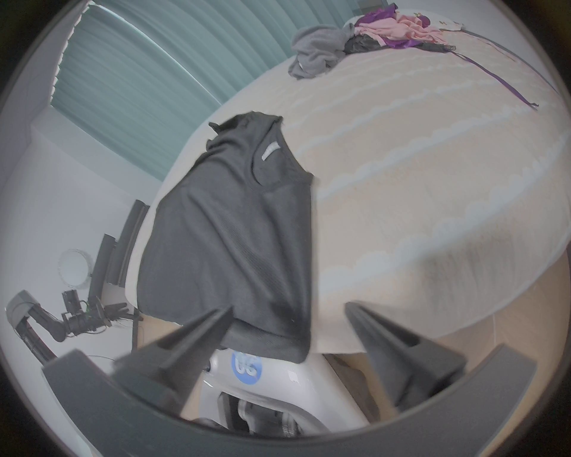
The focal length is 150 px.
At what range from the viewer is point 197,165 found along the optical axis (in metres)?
0.40

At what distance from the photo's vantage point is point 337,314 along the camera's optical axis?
0.09m

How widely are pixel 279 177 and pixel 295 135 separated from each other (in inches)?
3.40

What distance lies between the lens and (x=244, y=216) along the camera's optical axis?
16.9 centimetres

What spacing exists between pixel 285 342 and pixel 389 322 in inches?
2.98

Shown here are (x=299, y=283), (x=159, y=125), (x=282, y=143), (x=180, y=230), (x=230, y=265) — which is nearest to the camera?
(x=299, y=283)

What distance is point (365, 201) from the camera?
11.2cm

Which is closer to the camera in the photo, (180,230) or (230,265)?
(230,265)

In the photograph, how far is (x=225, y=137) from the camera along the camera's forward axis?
1.081ft

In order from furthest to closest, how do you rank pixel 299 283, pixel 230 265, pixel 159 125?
1. pixel 159 125
2. pixel 230 265
3. pixel 299 283

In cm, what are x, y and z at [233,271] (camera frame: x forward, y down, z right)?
(14.6, 4.3, -5.2)

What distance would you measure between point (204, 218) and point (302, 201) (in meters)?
0.17

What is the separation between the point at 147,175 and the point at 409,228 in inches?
123.80

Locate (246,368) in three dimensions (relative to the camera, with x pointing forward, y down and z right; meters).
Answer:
(0.254, 0.299, -0.084)

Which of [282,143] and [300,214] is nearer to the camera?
[300,214]

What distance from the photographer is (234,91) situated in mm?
1168

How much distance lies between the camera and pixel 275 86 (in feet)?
1.33

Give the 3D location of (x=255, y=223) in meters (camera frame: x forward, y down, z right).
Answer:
(0.153, -0.005, -0.030)

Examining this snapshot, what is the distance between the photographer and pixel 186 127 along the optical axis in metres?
1.45

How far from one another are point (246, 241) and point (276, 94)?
0.44m

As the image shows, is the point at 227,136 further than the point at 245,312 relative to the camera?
Yes

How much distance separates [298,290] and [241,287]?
5.7cm

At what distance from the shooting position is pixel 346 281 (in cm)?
9.8
